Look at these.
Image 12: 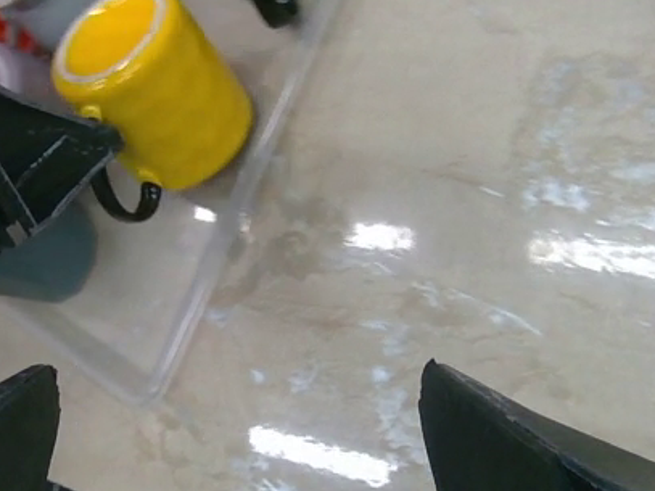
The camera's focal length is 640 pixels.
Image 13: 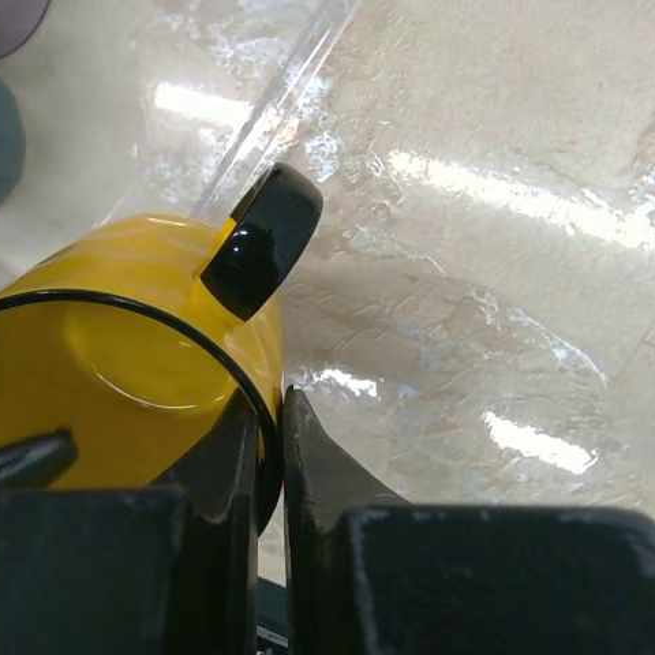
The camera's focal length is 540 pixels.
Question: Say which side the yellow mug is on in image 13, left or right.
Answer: left

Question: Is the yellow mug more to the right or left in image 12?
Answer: left

